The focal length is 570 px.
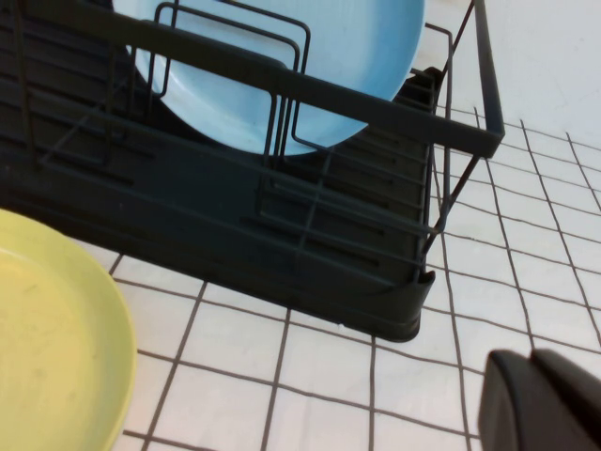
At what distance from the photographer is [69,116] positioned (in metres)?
0.394

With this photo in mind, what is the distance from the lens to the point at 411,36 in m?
0.353

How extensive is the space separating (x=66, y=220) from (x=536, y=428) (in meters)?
0.303

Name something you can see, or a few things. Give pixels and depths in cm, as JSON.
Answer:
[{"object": "gridded table", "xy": [281, 348], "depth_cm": 31.3}, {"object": "rack", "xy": [310, 225], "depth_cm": 37.5}]

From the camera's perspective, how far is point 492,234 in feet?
1.482

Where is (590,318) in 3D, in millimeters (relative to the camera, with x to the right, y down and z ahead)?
(210, 61, 405)

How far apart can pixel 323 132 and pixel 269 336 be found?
0.162 m

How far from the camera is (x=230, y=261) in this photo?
0.331 meters

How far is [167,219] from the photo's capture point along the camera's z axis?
33.8 centimetres

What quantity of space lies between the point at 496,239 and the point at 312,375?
0.219m

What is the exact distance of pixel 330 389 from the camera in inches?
11.88

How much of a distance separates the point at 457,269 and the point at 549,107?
0.298m

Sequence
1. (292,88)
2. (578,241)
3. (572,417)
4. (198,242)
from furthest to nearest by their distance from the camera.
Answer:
1. (578,241)
2. (198,242)
3. (292,88)
4. (572,417)

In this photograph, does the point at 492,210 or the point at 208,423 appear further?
the point at 492,210

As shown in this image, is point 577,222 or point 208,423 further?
point 577,222

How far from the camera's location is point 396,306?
0.327 meters

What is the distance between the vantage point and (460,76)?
22.93 inches

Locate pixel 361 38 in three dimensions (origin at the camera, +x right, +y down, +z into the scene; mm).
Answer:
(44, -126, 371)
